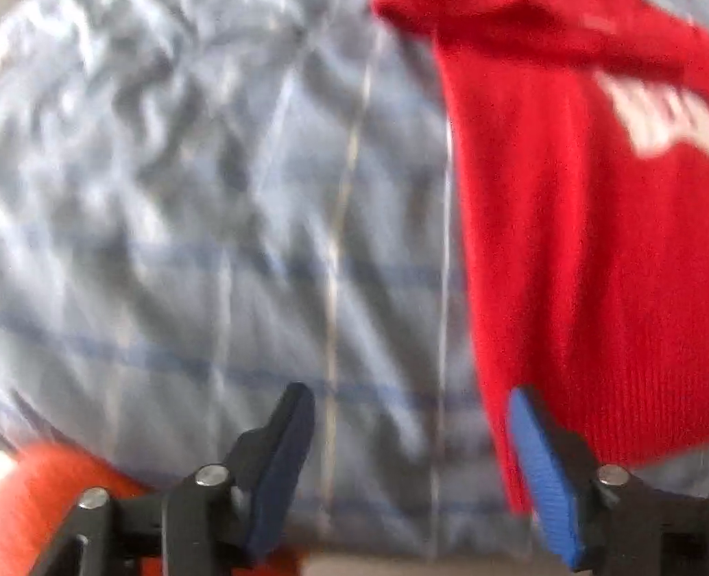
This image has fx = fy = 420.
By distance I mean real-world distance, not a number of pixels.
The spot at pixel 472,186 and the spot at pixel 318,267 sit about 0.079 m from each other.
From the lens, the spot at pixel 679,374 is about 0.145 m away.
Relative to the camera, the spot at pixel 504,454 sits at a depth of 0.147 m.
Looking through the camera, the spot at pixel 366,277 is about 0.173 m away.
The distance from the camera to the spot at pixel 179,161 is 0.208 m.
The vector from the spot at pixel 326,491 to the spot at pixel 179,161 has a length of 0.177 m.
